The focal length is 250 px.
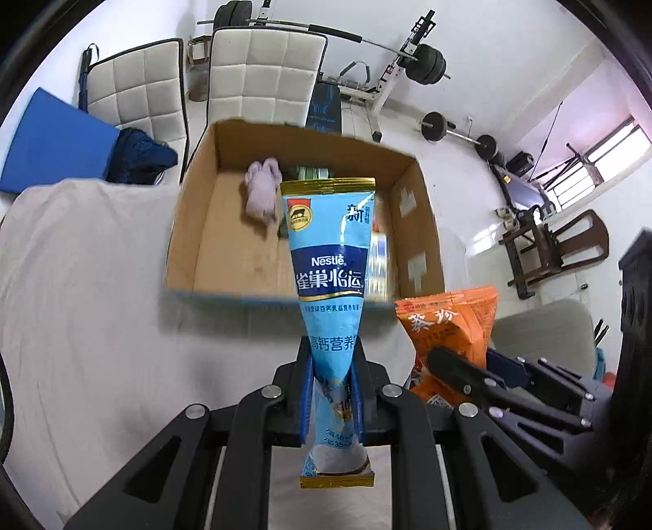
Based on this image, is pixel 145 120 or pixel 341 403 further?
pixel 145 120

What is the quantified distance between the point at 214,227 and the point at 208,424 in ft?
1.046

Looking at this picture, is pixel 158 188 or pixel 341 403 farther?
pixel 158 188

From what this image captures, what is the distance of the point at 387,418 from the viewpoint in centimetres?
6.9

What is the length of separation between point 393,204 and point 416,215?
0.070 meters

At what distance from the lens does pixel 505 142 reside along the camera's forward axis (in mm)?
1990

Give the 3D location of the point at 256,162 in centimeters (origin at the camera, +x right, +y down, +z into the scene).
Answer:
(-11.0, -17.0, 33.6)

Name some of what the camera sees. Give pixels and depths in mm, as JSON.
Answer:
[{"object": "glossy blue sachet", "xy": [329, 260], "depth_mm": 95}]

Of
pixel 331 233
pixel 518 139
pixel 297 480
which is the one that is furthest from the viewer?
pixel 518 139

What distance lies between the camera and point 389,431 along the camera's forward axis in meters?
0.065

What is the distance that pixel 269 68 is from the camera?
596 millimetres

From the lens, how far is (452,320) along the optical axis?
133 mm

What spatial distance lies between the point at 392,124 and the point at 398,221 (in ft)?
5.848

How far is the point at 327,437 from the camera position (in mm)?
103

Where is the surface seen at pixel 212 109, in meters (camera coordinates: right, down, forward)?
(-0.425, -0.606, 0.682)

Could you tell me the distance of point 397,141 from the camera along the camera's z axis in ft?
5.418

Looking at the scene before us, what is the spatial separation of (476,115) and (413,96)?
28.12 inches

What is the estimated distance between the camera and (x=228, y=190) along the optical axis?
0.353 metres
